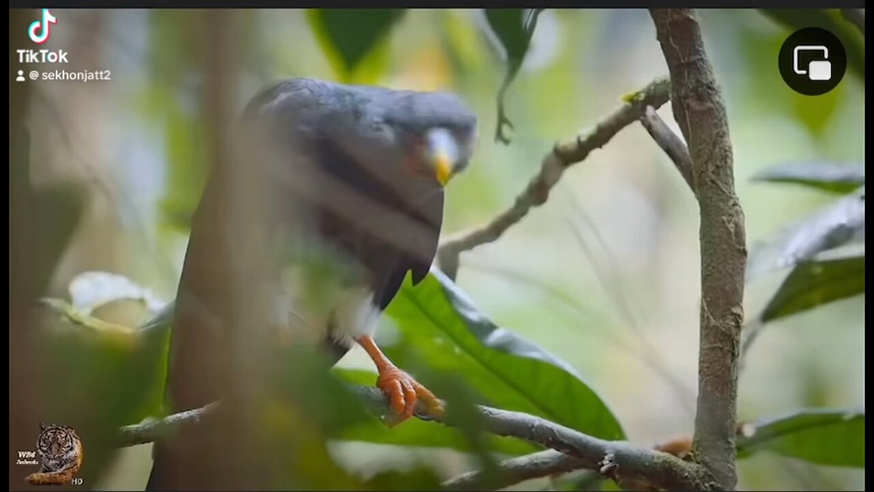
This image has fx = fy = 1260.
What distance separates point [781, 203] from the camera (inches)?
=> Estimated at 33.1 inches.
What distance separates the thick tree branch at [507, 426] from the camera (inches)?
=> Estimated at 32.2 inches.
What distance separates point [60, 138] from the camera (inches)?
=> Estimated at 33.4 inches.
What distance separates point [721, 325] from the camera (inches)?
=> Estimated at 32.7 inches.
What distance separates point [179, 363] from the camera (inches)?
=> Estimated at 32.9 inches.
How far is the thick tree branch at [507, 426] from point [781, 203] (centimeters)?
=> It's about 23.6 centimeters.
